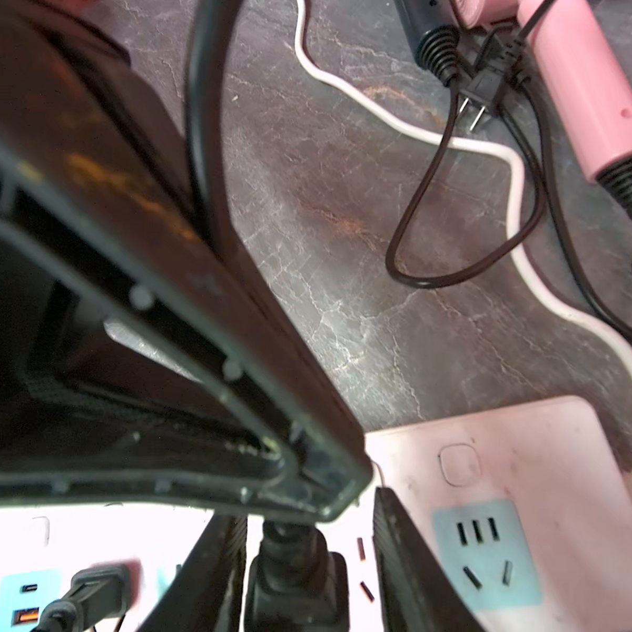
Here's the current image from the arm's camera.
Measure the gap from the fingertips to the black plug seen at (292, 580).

2.1 centimeters

